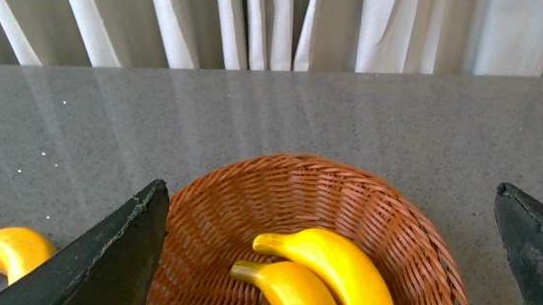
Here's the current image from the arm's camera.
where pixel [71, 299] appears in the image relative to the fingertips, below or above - Below.
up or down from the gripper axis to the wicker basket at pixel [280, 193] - Down.
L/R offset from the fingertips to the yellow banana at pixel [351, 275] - Right by 3 cm.
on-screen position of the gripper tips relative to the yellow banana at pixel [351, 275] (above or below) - Above.
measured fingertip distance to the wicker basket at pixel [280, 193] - 27 cm.
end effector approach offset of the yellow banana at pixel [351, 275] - 10 cm.
